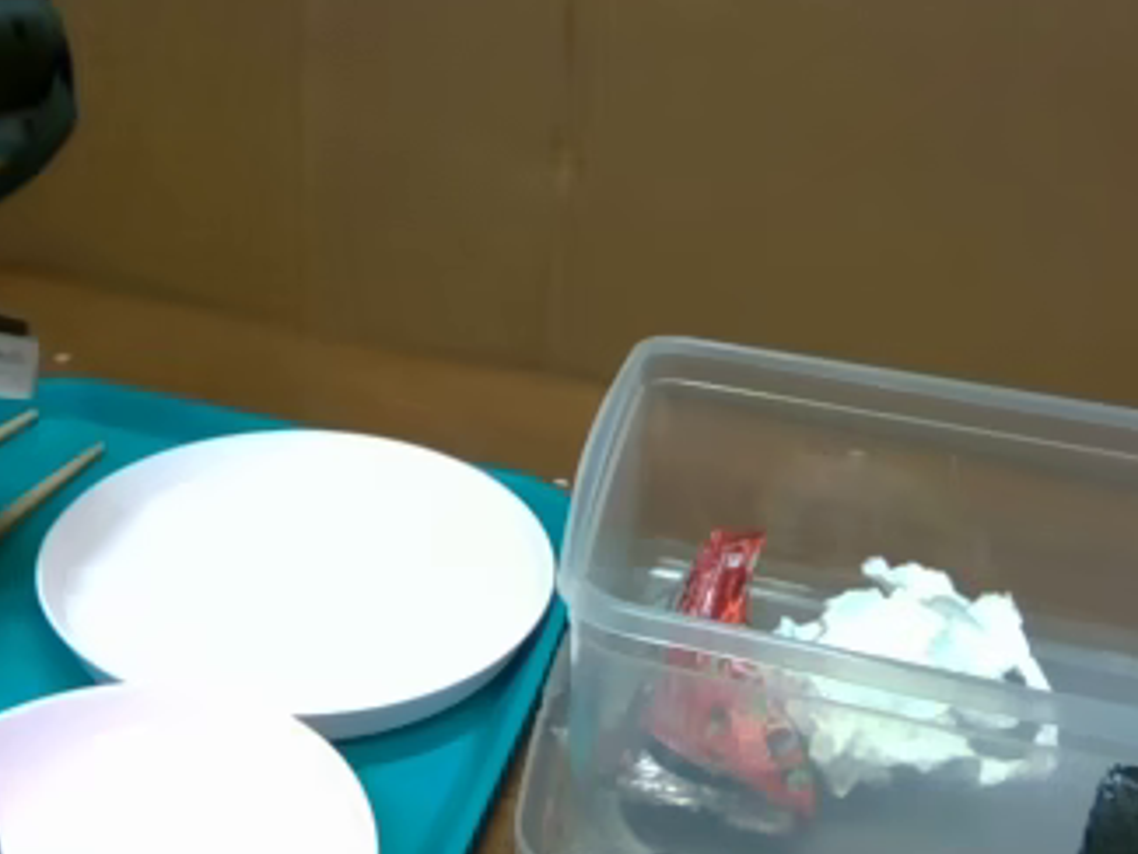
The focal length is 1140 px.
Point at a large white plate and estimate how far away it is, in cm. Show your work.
Position in the image: (306, 568)
Edge pixels: (66, 511), (531, 632)
Apparent size = sqrt((531 - 66)**2 + (632 - 511)**2) = 480 px
True size ~ 18.2 cm
Depth = focal length * true size / apparent size = 1140 * 18.2 / 480 = 43.2 cm
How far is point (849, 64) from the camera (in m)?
0.544
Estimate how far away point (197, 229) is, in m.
0.676
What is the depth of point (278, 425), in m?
0.521
